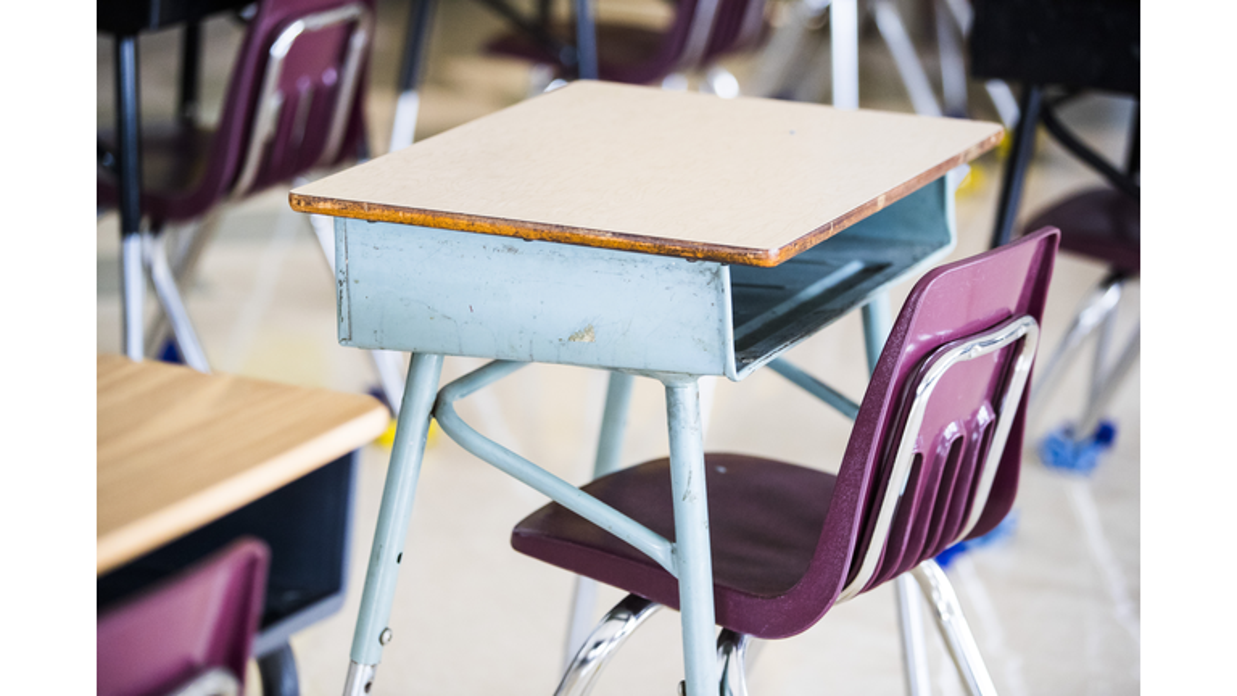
**Question:** length the wooden tabletop at (657, 173) please
I need it in m. Answer in a sentence.
**Answer:** The object referred to as the wooden tabletop at (657, 173) is roughly 0.70 m long.

**Question:** What's the distance to the chair backrest at (933, 426) from the camera position in m? Tell me briefly.
**Answer:** The depth at the chair backrest at (933, 426) is 1.88 m.

**Question:** What would a ruler say the chair backrest at (933, 426) is, lengthwise in m? Answer in a sentence.
**Answer:** From one end to the other, the chair backrest at (933, 426) is roughly 0.44 m.

